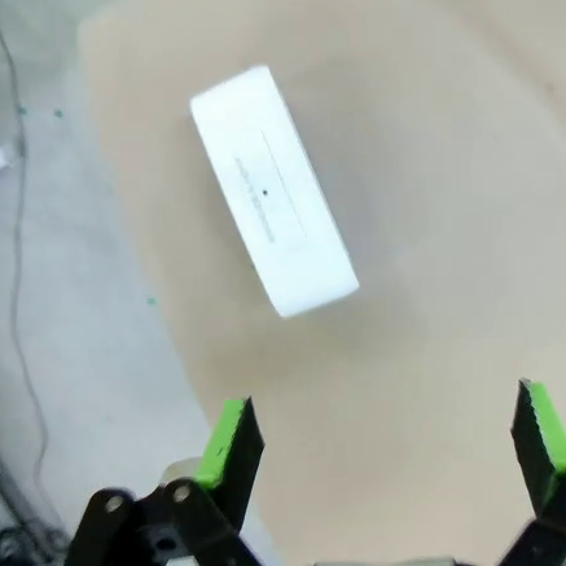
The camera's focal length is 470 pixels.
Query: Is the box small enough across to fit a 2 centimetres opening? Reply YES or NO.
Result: NO.
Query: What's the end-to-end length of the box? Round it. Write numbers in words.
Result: Thirteen centimetres.
